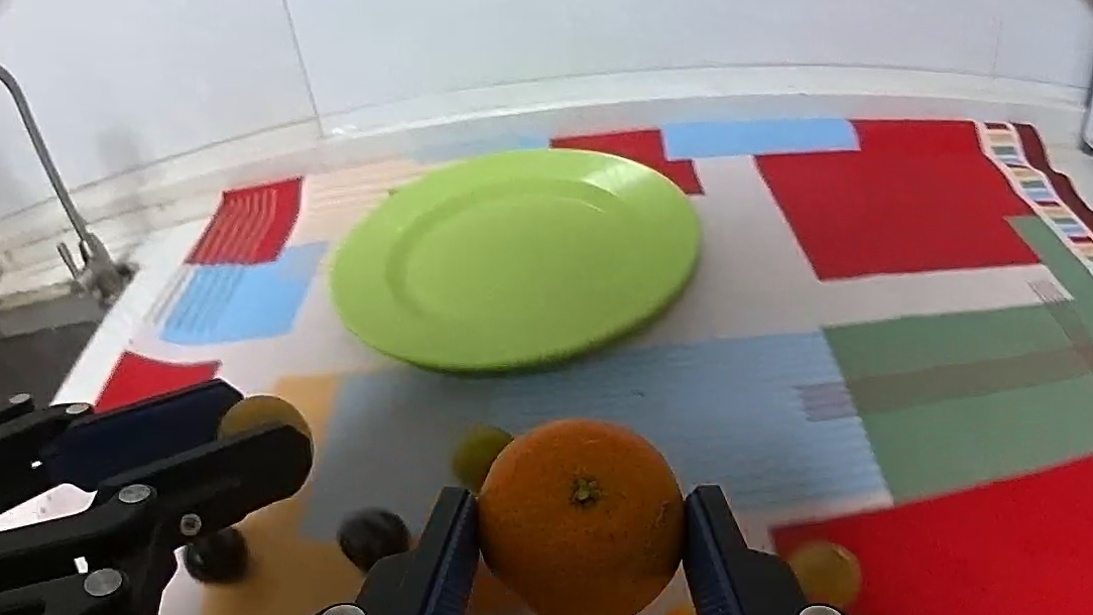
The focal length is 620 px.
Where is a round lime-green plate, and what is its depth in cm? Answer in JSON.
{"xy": [506, 258], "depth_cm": 37.0}
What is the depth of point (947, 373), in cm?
27.3
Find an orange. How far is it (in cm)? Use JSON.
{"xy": [579, 504], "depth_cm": 10.6}
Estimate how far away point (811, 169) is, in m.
0.424
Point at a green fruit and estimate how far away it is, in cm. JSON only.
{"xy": [478, 441], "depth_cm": 24.6}
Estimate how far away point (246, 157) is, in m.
0.461
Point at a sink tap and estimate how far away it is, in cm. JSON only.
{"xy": [97, 276], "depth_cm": 41.5}
